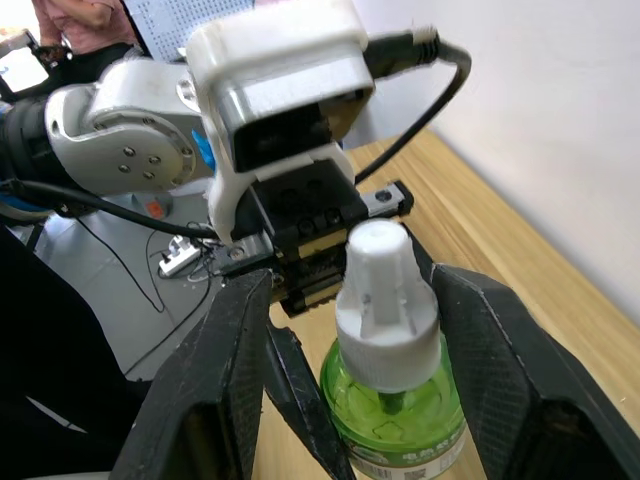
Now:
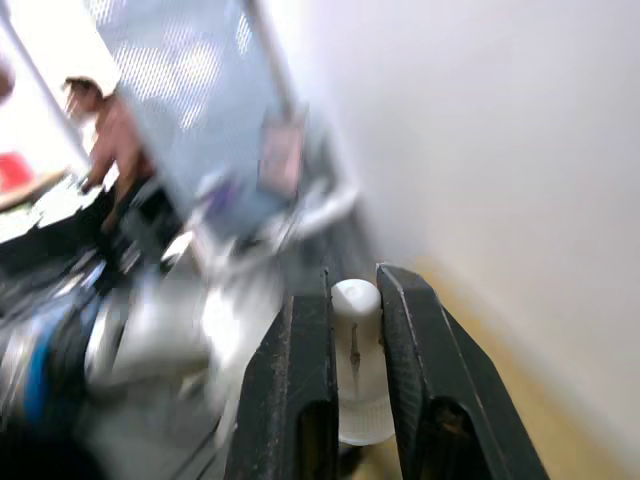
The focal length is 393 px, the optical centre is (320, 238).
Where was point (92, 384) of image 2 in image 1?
[61, 159]
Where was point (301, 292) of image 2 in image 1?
on the gripper
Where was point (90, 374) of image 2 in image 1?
[57, 143]
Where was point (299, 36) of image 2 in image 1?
out of view
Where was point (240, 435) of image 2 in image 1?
on the gripper
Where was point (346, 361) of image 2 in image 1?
moved
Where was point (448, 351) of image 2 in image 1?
on the gripper
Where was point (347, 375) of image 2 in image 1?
moved
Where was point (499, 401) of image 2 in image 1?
on the gripper
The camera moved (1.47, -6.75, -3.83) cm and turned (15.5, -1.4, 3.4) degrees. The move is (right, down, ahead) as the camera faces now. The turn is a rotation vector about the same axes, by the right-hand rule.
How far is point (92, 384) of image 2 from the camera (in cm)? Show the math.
Match in image 1: (61, 159)
Lens distortion: small
Without the rotation = (61, 159) rotated by (-15.5, 1.4, -3.4) degrees = (77, 281)
Shift in y = 281 - 384 = -103 px
Pixels from centre = 281 - 238 = 43 px
Depth = (focal length · move down - pixels from centre · move ahead) / shift = (393 · (-6.75) - 43 · (-3.83)) / (-103) = (-2652.75 - (-164.69)) / (-103) = -2488.06 / (-103) = 24.2 cm
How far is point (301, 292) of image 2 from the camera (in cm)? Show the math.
Match in image 1: it moves with the camera, so can't triangulate
Depth by eye ≈ 8.2 cm
